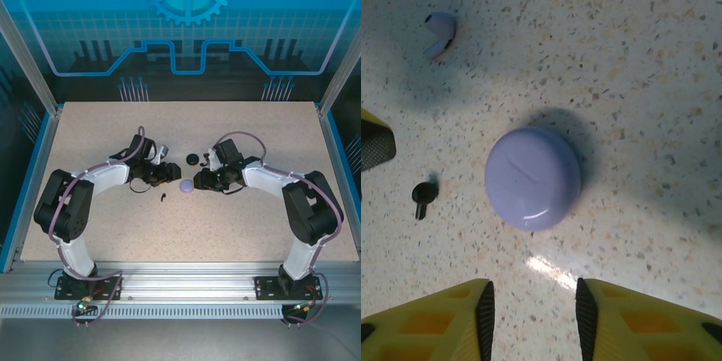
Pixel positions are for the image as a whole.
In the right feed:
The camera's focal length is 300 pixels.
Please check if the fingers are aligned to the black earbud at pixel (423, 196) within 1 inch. no
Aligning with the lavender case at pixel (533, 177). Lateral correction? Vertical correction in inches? left by 0.0 inches, then up by 0.7 inches
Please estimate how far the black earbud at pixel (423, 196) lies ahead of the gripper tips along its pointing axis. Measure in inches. approx. 3.9 inches
